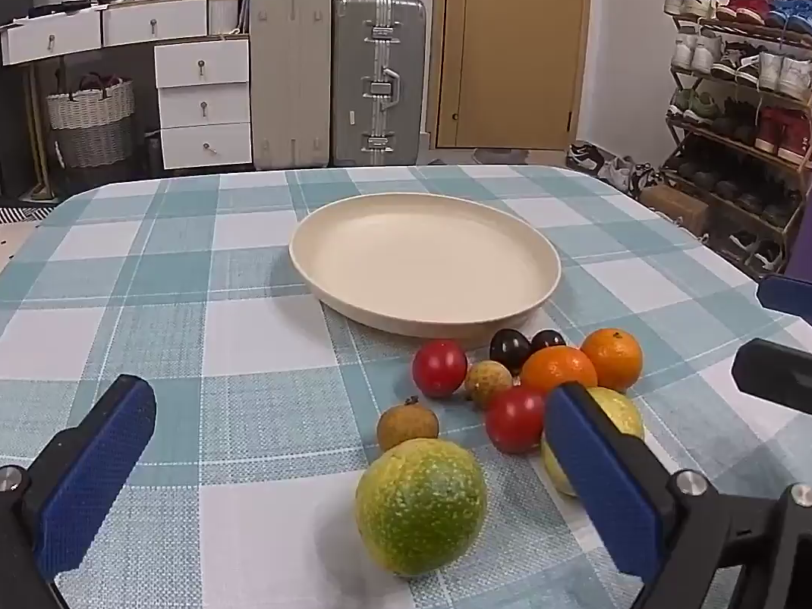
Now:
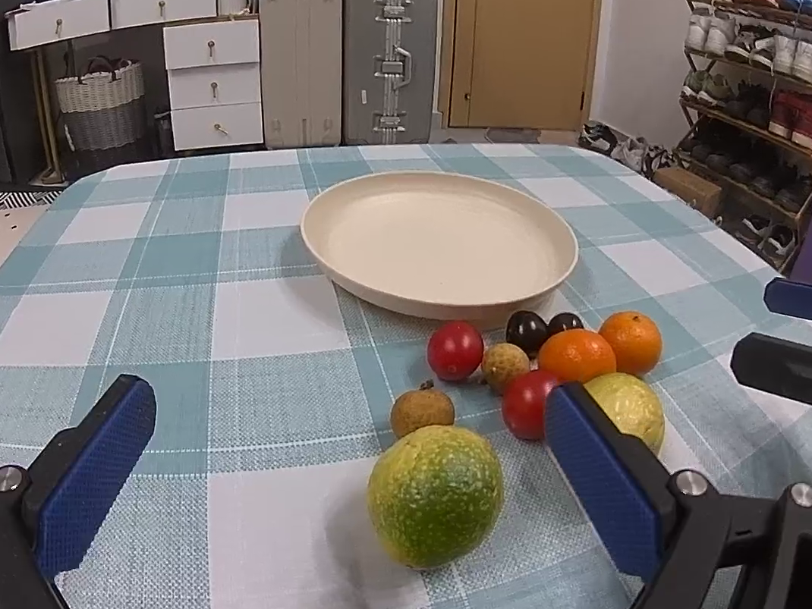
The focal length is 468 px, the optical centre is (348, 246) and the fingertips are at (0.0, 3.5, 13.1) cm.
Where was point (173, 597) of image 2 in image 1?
[166, 604]
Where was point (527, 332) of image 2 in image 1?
[510, 349]
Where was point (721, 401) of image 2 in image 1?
[704, 414]
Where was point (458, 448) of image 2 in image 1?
[442, 459]
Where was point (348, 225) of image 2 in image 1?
[336, 245]
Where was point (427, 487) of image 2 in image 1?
[412, 496]
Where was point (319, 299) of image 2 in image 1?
[307, 318]
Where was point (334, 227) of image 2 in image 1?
[322, 247]
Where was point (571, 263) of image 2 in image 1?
[554, 282]
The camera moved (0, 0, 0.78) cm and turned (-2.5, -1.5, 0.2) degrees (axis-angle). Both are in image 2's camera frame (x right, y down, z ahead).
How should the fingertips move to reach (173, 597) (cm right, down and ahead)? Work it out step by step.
Match in image 1: (166, 604)
Lens distortion: too large to triangulate
Depth: about 13.1 cm
Right of the camera: about -6.7 cm
Down from the camera: about 13.4 cm
Offset = (right, down, depth) - fingertips = (-6.7, 13.4, 13.1) - (0.0, 3.5, 13.1) = (-6.7, 9.9, 0.0) cm
Between the fingers? no
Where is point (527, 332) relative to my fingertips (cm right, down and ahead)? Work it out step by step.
Match in image 1: (510, 349)
Lens distortion: small
Corrected for the turn = (510, 349) rotated by (2.5, 1.5, -0.2) degrees = (523, 328)
Shift in x = 523 - 527 = -4 px, too small to triangulate
Depth: about 24.8 cm
Right of the camera: about 10.1 cm
Down from the camera: about 4.9 cm
Offset = (right, down, depth) - fingertips = (10.1, 4.9, 24.8) - (0.0, 3.5, 13.1) = (10.1, 1.4, 11.7) cm
Between the fingers? no
